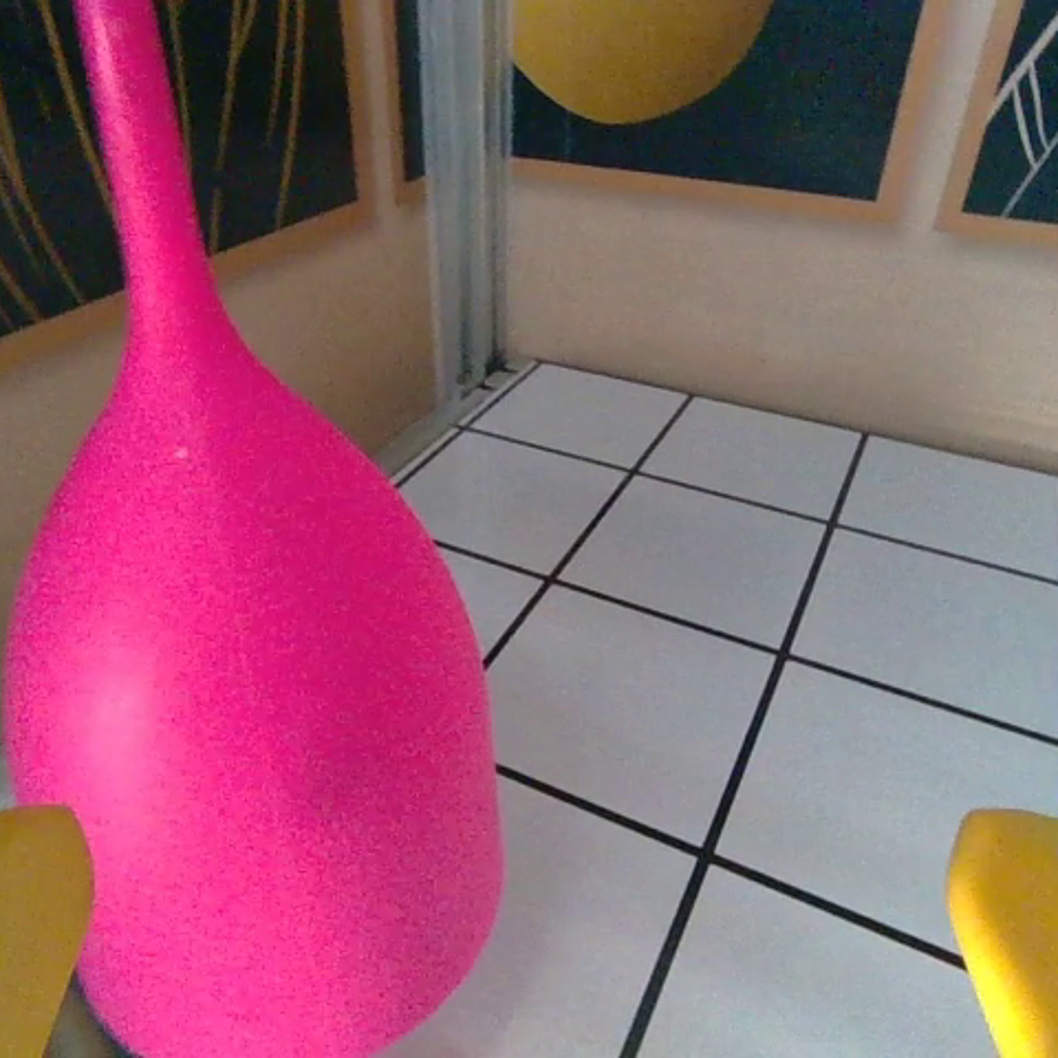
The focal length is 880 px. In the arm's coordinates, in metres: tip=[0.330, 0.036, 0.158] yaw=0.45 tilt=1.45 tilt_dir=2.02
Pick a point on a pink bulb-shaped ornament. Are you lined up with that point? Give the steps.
Pink bulb-shaped ornament: pixel (245, 640)
Spot straight below the gripper: below the picture
Error right in the picture: about -0.036 m
Error up in the picture: about 0.029 m
Picture right, in the arm's axes = (cos(yaw), sin(yaw)) = (cos(0.45), sin(0.45)) = (0.900, 0.435)
Picture up, in the arm's axes = (-sin(yaw), cos(yaw)) = (-0.435, 0.900)
Move = error right * picture right + error up * picture up = -0.036 * (0.900, 0.435) + 0.029 * (-0.435, 0.900) = (-0.045, 0.010) m
Goal = tip + move = (0.330, 0.036) + (-0.045, 0.010) = (0.285, 0.046) m
Length of the move = sqrt((-0.045)^2 + 0.010^2) = 0.046 m
Lined up (within 0.02 m)? 0.046 >= 0.02, so no
